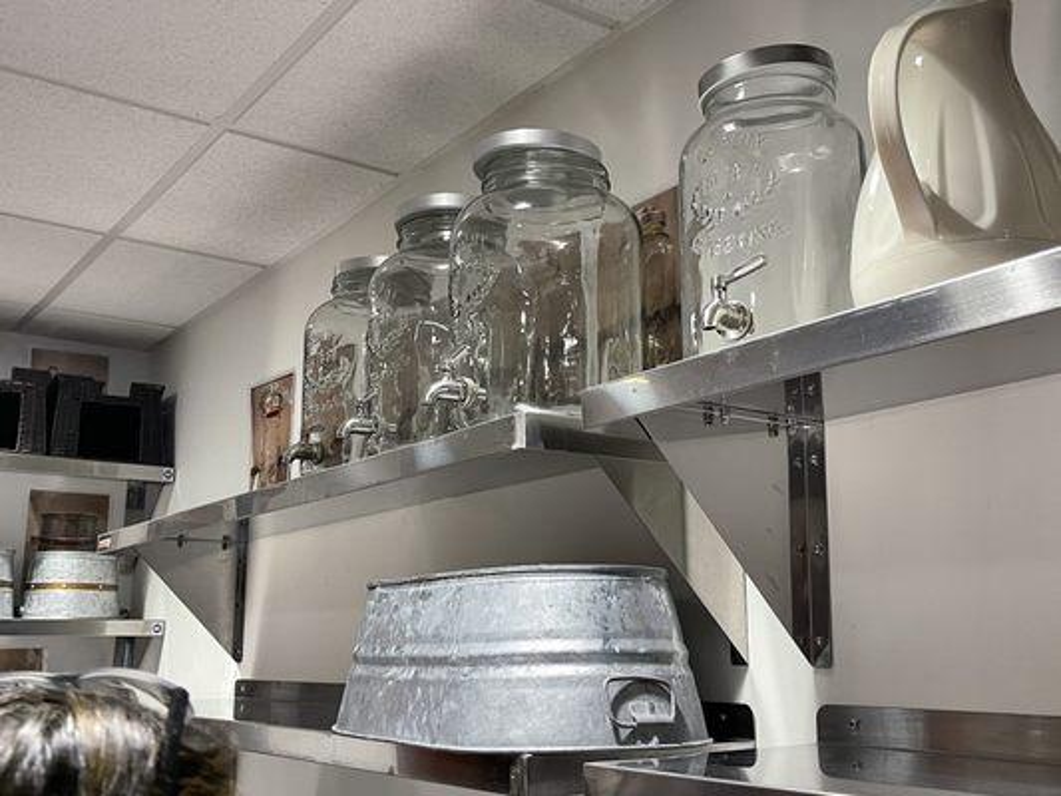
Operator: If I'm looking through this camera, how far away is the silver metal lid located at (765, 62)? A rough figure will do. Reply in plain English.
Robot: Depth: 161 cm.
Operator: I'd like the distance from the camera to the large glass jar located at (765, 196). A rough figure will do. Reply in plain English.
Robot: Roughly 160 cm.
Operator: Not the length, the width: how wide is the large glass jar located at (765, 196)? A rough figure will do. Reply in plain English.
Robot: I'd say 16 cm.
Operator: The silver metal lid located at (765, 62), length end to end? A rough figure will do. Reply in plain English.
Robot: That's around 12 cm.
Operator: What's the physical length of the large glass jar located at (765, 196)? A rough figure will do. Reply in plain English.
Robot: That's around 26 cm.
